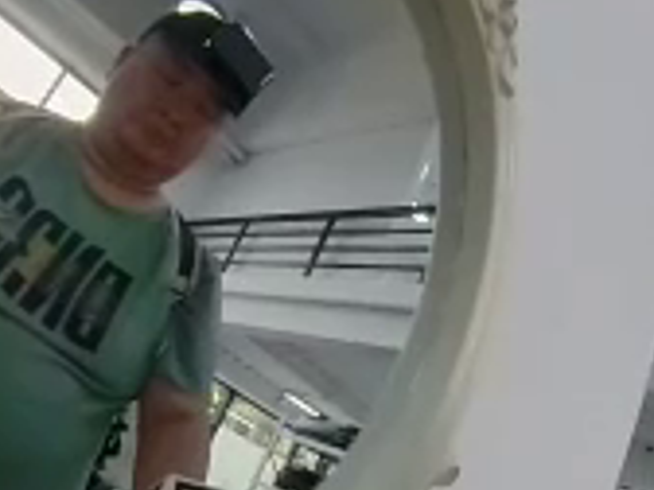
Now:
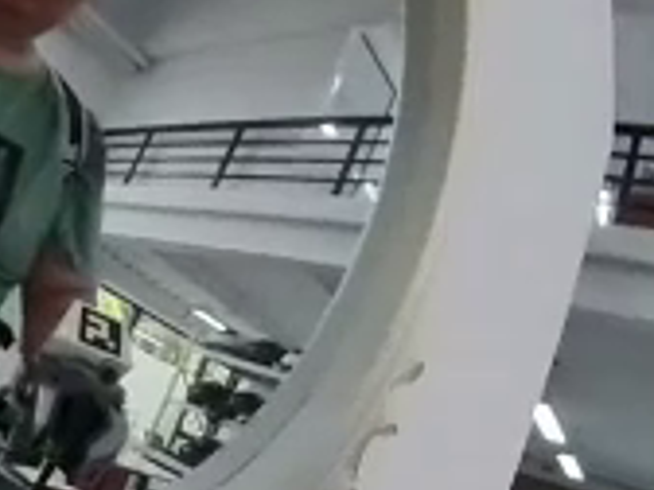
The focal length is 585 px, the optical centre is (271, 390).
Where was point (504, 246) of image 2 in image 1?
[556, 347]
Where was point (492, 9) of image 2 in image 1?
[527, 126]
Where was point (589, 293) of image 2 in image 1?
out of view
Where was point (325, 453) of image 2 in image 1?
out of view
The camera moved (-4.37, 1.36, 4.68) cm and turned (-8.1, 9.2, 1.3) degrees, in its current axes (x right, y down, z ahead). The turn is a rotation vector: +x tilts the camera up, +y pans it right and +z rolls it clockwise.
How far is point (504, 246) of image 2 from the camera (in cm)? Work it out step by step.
In image 1: (556, 347)
Lens distortion: too large to triangulate
Estimated depth ≈ 67.4 cm
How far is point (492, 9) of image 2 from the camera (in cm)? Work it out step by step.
In image 1: (527, 126)
Lens distortion: too large to triangulate
Estimated depth ≈ 47.8 cm
